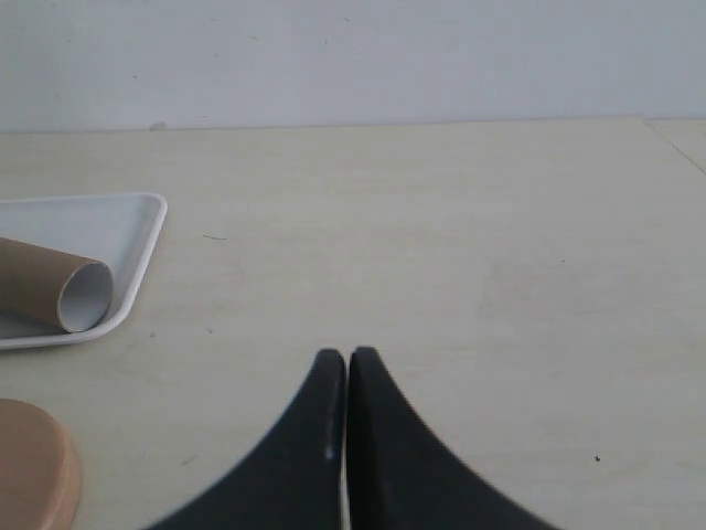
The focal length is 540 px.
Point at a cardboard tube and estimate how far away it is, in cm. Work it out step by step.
Pixel: (62, 289)
Edge pixels: (43, 322), (59, 252)
Size in pixels = √((59 - 43)² + (322 - 252)²) = 72 px
Actual size ≈ 4.8 cm
Depth = focal length × actual size / size in pixels = 540 × 4.8 / 72 = 36.0 cm
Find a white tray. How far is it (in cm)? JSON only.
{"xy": [111, 229], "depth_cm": 48.6}
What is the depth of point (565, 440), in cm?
30.3
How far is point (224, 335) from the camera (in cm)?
37.8
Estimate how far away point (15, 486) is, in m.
0.269
